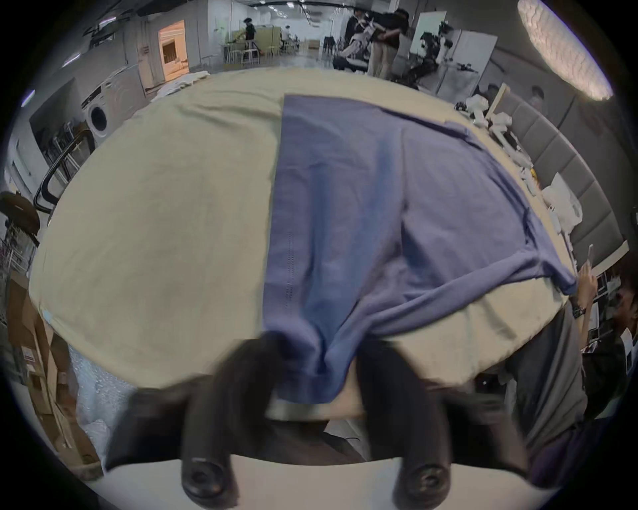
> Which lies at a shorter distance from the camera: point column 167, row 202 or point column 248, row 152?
The closer one is point column 167, row 202.
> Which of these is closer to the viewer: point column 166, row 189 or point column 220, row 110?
Should be point column 166, row 189.
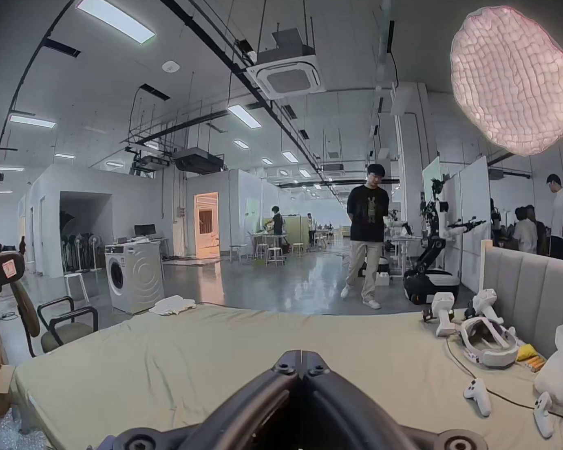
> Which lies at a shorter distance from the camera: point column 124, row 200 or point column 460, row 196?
The closer one is point column 460, row 196.
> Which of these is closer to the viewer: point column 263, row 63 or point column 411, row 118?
Should be point column 263, row 63.
